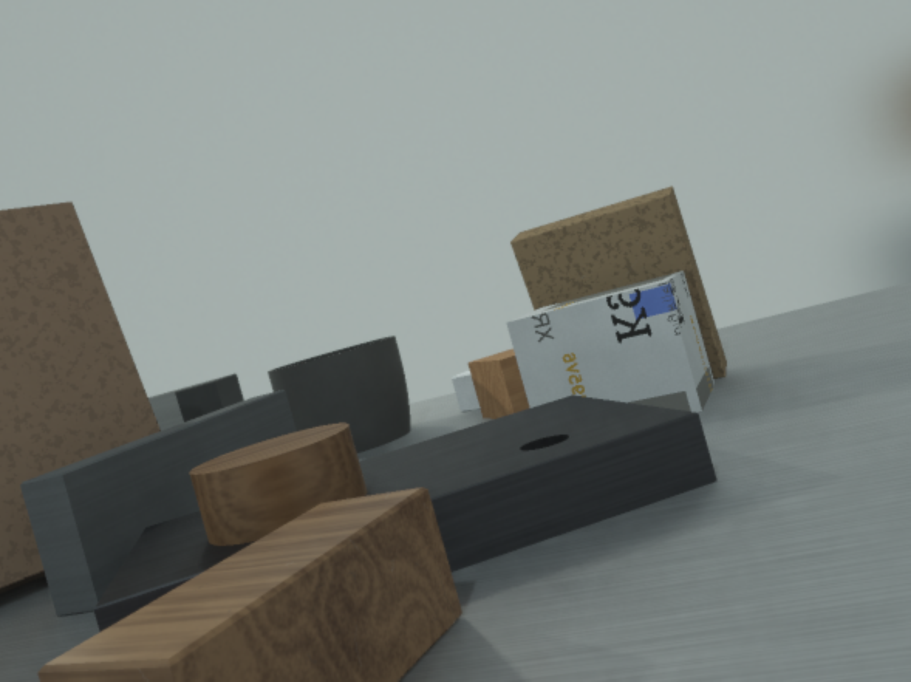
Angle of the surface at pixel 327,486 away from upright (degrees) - 0 deg
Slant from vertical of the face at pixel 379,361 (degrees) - 1 deg
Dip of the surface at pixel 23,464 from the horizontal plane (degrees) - 77 deg
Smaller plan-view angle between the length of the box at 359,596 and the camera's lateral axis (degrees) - 64 deg
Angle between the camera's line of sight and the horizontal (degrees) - 3 deg
